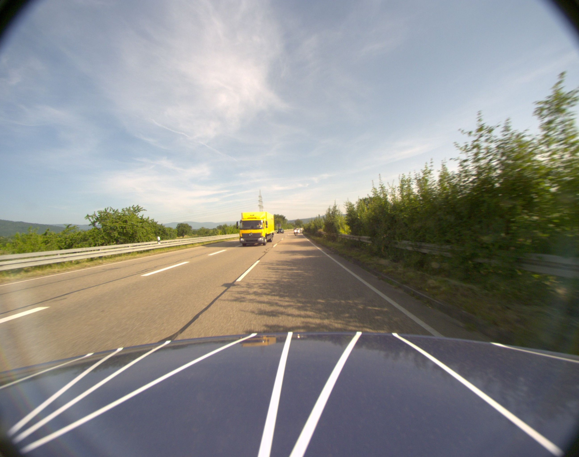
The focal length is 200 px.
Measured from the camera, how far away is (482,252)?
154 inches

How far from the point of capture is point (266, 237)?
2042 centimetres

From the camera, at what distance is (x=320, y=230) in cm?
2721

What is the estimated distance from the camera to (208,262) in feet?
36.4

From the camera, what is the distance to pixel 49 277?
8.25 m

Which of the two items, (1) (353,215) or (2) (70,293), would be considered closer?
(2) (70,293)

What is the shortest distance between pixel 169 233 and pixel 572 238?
77.1m

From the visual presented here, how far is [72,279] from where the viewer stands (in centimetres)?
795

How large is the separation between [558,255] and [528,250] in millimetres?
300

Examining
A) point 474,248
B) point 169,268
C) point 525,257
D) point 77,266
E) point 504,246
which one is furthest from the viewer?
point 77,266

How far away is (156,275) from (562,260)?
10.7 meters

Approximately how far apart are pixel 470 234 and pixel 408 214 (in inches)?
75.0

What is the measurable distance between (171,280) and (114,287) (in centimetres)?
157

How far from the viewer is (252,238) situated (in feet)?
61.7

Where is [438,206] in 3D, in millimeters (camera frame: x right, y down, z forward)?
(3251, -532, 4472)

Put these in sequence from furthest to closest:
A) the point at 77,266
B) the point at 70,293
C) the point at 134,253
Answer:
the point at 134,253 > the point at 77,266 > the point at 70,293

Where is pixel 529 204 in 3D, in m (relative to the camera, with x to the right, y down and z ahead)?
(3.81, -0.41, 3.24)

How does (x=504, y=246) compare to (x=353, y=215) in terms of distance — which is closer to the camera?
(x=504, y=246)

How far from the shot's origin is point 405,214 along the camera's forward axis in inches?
266

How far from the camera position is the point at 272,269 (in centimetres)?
849

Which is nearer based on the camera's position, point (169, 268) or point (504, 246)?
point (504, 246)

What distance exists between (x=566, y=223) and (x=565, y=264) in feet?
1.86

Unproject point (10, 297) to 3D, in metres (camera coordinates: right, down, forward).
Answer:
(-7.95, 1.90, 5.77)
